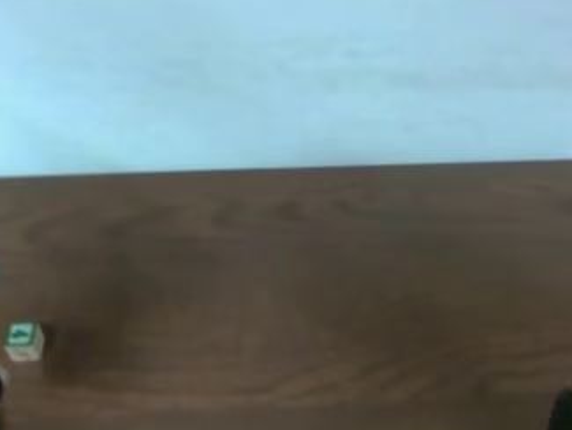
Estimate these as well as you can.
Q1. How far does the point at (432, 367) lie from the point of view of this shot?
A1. Roughly 0.625 meters

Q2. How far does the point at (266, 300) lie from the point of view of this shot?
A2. Roughly 0.670 meters

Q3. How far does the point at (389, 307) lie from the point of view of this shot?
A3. Roughly 0.674 meters

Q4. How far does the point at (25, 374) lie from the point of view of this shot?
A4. Roughly 0.591 meters

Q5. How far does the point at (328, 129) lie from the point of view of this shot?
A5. Roughly 0.810 meters

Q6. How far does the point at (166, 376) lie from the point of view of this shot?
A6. Roughly 0.600 meters

